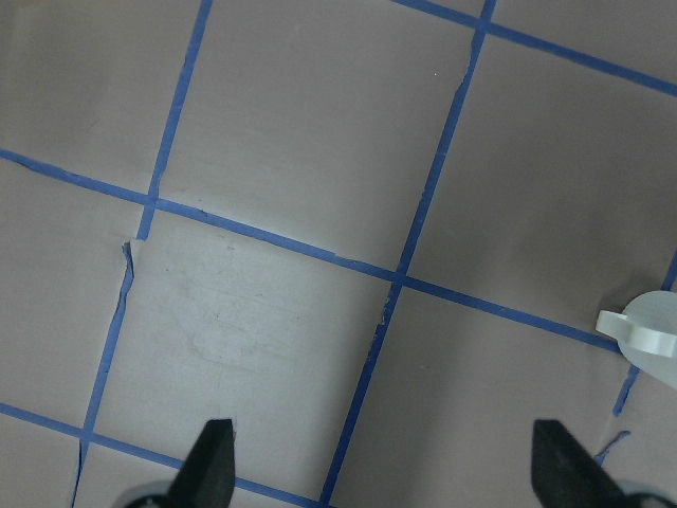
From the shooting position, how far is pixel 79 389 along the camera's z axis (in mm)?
472

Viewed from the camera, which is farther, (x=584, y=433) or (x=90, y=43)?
(x=584, y=433)

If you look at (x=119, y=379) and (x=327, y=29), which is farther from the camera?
(x=119, y=379)

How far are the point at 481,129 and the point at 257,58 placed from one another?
0.695ft

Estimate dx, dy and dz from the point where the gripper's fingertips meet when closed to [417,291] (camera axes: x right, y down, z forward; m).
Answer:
(0.059, -0.024, 0.300)

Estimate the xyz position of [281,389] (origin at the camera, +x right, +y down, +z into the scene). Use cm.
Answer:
(-5.7, 12.8, 47.0)

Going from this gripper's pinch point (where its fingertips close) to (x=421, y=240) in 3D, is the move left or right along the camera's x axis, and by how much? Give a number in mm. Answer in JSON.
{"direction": "right", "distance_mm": 62}

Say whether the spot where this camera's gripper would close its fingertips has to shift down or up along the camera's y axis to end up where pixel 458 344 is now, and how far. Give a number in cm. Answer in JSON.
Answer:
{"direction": "down", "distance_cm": 2.6}

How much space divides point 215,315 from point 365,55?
0.276m

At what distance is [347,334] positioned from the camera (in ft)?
1.523

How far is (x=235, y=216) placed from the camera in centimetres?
45.4

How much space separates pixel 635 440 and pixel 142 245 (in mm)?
507

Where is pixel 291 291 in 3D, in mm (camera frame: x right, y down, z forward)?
(-47, 33, 460)

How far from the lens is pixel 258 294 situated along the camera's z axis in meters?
0.461

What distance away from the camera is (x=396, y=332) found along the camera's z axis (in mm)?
464

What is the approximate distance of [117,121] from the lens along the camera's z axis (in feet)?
1.466

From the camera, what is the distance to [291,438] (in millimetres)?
475

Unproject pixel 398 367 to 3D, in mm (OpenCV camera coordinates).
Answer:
(54, 106, 467)

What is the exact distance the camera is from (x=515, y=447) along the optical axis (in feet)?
1.556

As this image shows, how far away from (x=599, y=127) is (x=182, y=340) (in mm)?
432

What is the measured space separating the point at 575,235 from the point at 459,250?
0.108 m

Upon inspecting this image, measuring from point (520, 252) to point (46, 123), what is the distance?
45.3 centimetres

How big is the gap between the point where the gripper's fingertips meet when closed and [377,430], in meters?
0.333

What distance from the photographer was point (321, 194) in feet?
1.482

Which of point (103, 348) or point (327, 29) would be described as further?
point (103, 348)
